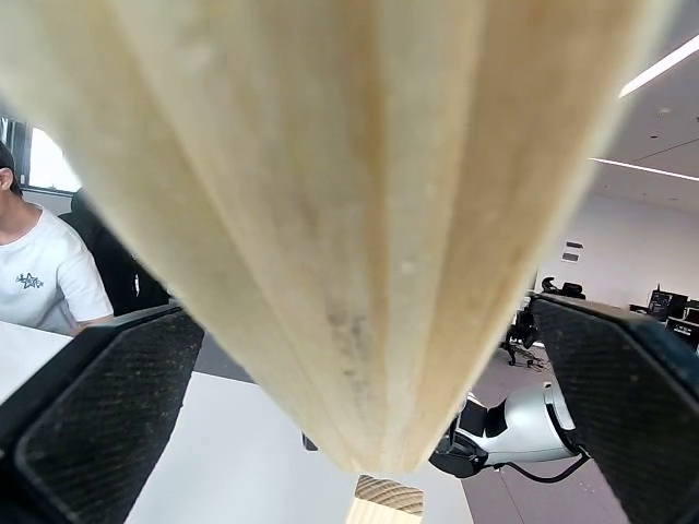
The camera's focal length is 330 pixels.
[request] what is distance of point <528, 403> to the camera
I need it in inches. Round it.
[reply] 13 inches
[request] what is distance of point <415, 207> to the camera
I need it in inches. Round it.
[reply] 2 inches
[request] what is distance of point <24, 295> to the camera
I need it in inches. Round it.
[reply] 36 inches
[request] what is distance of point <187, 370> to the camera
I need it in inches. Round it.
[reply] 3 inches
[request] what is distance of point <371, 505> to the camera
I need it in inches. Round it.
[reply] 7 inches
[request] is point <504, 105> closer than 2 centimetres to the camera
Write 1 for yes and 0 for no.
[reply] 0
